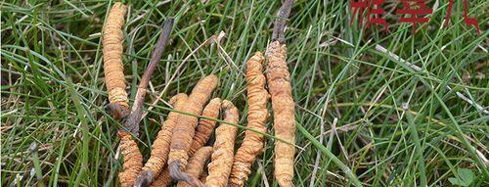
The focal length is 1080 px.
depth of the thin dark stem @ column 146, row 78
=> Roughly 380 millimetres.
Give me the depth of the yellow-brown root-like specimen @ column 189, row 125.
=> Roughly 362 millimetres.
Would the point at column 58, row 152 be more than 180 millimetres from the camera in this shot?
=> Yes.
i need the depth for the point at column 187, row 77
=> Roughly 401 millimetres.
In this picture, how far from the camera is the point at column 120, row 6?
=> Roughly 409 millimetres.
How far from the camera would you say the point at column 274, row 79 is?
=> Roughly 375 millimetres.
